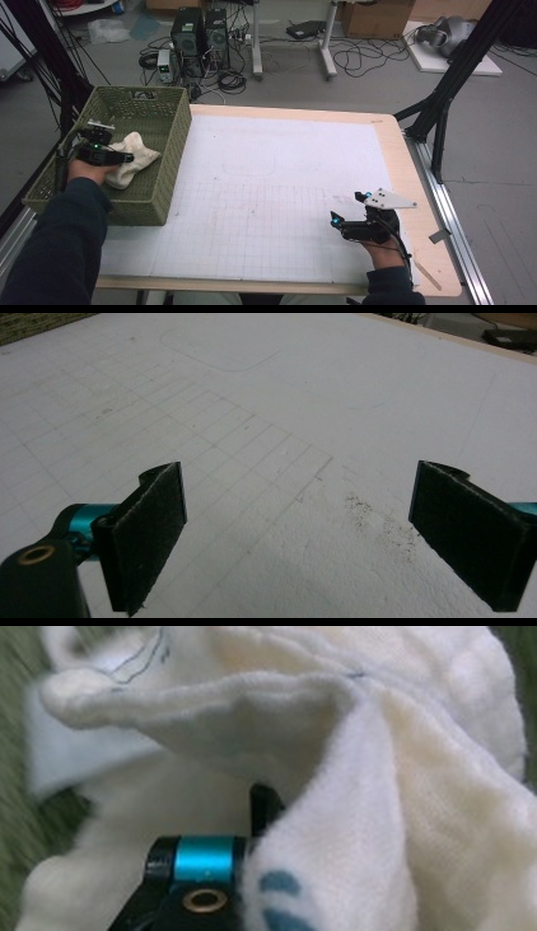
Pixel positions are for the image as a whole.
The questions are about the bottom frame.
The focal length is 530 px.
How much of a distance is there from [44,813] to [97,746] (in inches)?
0.98

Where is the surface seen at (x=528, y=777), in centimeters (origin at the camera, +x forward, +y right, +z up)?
(16.1, 8.1, 0.0)

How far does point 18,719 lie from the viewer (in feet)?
0.533

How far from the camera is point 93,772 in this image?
15.2 centimetres

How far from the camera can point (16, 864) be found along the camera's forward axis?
148 mm

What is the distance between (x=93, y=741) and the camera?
158mm

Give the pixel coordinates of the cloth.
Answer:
(375, 757)

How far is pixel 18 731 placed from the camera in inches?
6.34

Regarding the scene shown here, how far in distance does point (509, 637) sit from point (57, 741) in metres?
0.151

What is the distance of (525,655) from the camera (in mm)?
175

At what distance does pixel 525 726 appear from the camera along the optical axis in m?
0.166

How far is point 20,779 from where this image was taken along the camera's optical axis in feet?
0.512

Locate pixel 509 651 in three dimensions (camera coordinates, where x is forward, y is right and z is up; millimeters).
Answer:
(175, 81, 43)
